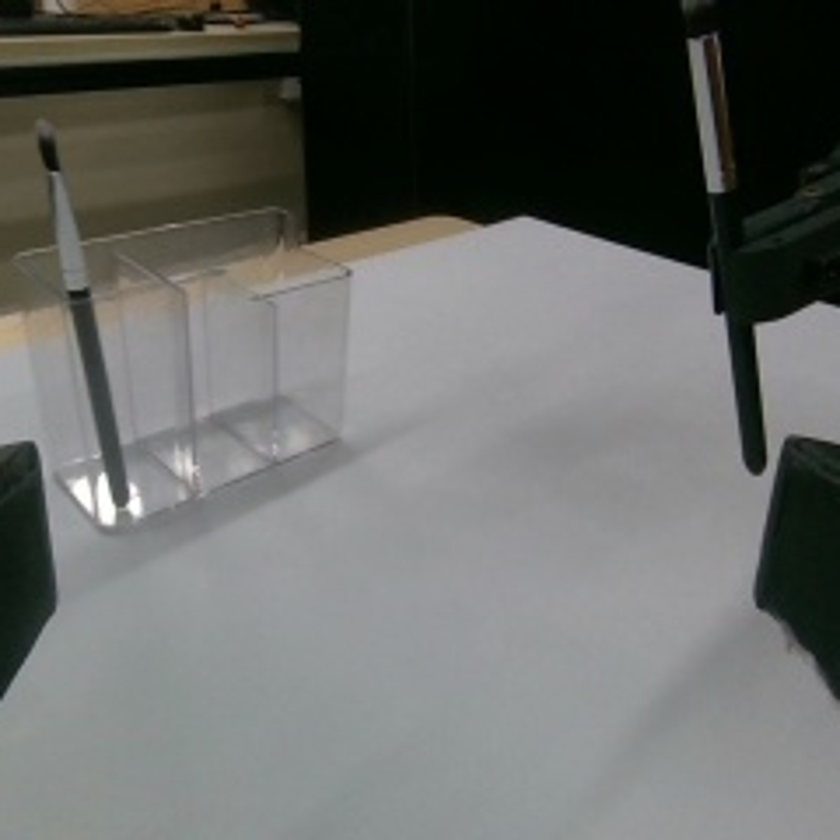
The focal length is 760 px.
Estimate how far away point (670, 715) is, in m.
0.24
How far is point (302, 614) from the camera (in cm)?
27.4
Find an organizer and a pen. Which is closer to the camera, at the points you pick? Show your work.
Organizer: pixel (211, 306), depth ≈ 28.8 cm
Pen: pixel (68, 239), depth ≈ 24.2 cm
Comparison: 24.2 < 28.8
Closer: pen
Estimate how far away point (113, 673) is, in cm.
24.7
